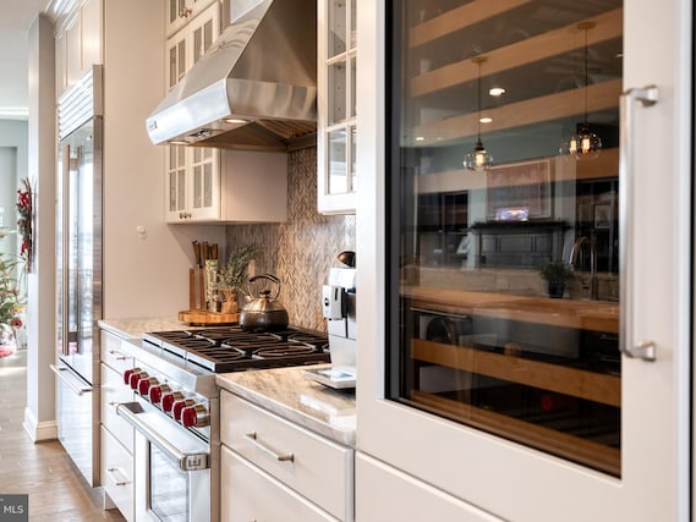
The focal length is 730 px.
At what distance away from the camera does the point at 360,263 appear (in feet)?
4.93

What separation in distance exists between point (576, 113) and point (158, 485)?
2.15 meters

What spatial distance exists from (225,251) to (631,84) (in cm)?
329

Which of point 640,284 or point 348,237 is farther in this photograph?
point 348,237

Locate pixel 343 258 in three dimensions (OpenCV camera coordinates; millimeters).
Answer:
(-15, -7, 2197)

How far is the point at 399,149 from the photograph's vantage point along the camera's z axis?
1438 millimetres

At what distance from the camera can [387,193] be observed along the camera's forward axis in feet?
4.73

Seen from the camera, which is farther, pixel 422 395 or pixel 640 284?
pixel 422 395

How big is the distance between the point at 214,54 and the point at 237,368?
1.23 meters

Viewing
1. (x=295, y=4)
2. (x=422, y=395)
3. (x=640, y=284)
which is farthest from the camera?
(x=295, y=4)

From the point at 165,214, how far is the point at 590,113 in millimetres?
3112

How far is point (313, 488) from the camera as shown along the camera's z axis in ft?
5.50

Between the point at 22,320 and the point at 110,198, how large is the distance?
624 centimetres

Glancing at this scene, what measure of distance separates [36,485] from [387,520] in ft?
10.2

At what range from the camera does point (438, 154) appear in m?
1.37

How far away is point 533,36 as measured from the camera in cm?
116

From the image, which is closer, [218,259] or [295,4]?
[295,4]

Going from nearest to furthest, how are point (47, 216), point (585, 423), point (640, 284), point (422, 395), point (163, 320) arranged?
point (640, 284) < point (585, 423) < point (422, 395) < point (163, 320) < point (47, 216)

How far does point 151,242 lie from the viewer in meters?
3.84

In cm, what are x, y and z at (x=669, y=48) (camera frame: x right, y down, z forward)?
(37, -24, 85)

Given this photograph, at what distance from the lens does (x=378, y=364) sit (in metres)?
1.45

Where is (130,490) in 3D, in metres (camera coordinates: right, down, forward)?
(-0.91, 0.96, 3.06)

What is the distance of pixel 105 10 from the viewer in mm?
3719
